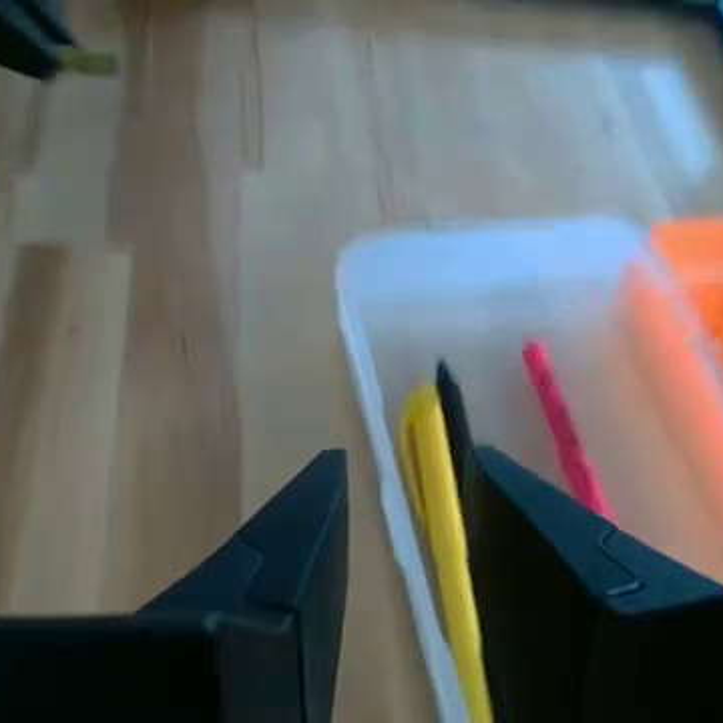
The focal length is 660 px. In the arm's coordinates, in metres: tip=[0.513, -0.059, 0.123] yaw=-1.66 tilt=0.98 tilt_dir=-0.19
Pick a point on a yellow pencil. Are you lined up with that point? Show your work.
Yellow pencil: pixel (434, 483)
Where the gripper would land if lowered vertically: (317, 630)
Offset right in the image: about 0.037 m
Offset up in the image: about 0.045 m
Image right, in the arm's axes = (cos(yaw), sin(yaw)) = (cos(-1.66), sin(-1.66)) = (-0.089, -0.996)
Image up, in the arm's axes = (-sin(yaw), cos(yaw)) = (0.996, -0.089)
Move = offset right * image right + offset up * image up = 0.037 * (-0.089, -0.996) + 0.045 * (0.996, -0.089) = (0.042, -0.041) m
Target = tip + move = (0.513, -0.059) + (0.042, -0.041) = (0.555, -0.100) m
Distance to move = sqrt(0.042^2 + (-0.041)^2) = 0.059 m
Lined up (within 0.02 m)? 0.059 >= 0.02, so no
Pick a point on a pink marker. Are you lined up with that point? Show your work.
Pink marker: pixel (565, 426)
Where the gripper would land if lowered vertically: (317, 630)
Offset right in the image: about 0.089 m
Offset up in the image: about 0.072 m
Image right, in the arm's axes = (cos(yaw), sin(yaw)) = (cos(-1.66), sin(-1.66)) = (-0.089, -0.996)
Image up, in the arm's axes = (-sin(yaw), cos(yaw)) = (0.996, -0.089)
Move = offset right * image right + offset up * image up = 0.089 * (-0.089, -0.996) + 0.072 * (0.996, -0.089) = (0.064, -0.095) m
Target = tip + move = (0.513, -0.059) + (0.064, -0.095) = (0.577, -0.154) m
Distance to move = sqrt(0.064^2 + (-0.095)^2) = 0.115 m
Lined up (within 0.02 m)? 0.115 >= 0.02, so no
